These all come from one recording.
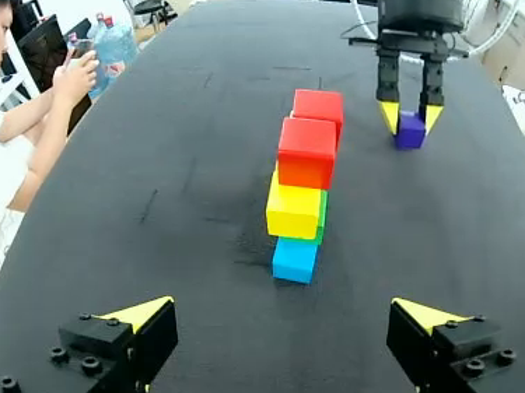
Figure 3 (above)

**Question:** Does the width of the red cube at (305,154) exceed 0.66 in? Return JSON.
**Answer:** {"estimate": true}

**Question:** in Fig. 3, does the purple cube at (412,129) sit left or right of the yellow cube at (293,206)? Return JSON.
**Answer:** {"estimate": "right"}

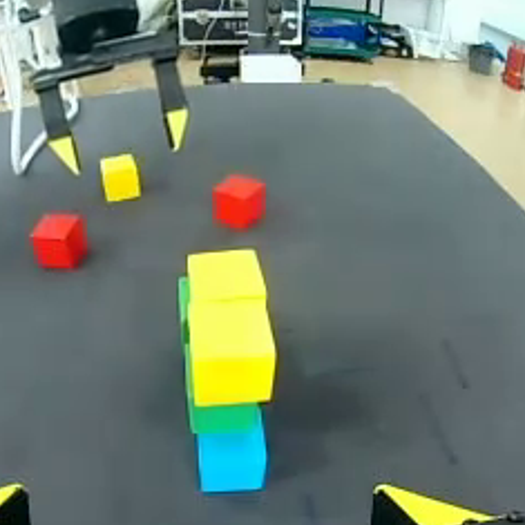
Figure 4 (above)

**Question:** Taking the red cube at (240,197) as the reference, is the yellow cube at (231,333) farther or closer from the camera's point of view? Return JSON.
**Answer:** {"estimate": "closer"}

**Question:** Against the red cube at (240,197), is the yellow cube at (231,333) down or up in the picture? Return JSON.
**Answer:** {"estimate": "down"}

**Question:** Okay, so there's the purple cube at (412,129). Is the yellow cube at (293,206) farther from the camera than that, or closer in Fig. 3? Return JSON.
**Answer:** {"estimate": "closer"}

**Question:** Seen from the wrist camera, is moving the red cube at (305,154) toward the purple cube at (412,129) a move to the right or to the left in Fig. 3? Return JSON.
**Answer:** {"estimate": "right"}

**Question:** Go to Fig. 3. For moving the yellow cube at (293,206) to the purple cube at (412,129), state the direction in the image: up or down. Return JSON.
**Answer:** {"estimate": "up"}

